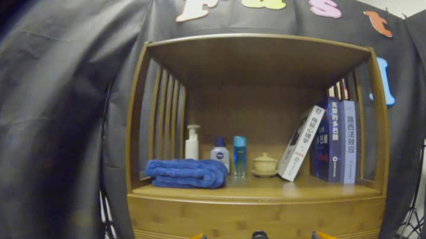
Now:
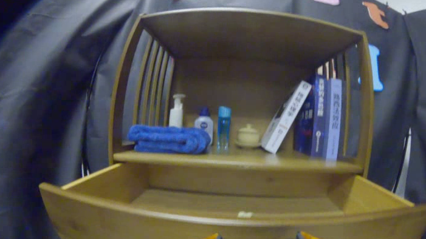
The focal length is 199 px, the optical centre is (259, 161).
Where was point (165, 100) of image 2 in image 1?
[180, 129]
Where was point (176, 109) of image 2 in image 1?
[191, 140]
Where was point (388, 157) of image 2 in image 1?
[406, 171]
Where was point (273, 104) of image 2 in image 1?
[287, 128]
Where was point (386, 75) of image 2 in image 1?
[396, 87]
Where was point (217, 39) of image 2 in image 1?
[226, 66]
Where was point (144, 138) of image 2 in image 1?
[162, 173]
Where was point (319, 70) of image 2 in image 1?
[330, 90]
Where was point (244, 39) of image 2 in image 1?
[253, 64]
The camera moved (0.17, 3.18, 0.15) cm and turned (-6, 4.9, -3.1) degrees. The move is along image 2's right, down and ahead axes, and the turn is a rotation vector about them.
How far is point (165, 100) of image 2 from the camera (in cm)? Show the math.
Same point in image 1: (180, 129)
Lens distortion: too large to triangulate
Depth ≈ 60.4 cm
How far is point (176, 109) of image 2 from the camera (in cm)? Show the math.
Same point in image 1: (191, 140)
Lens distortion: too large to triangulate
Depth ≈ 58.2 cm
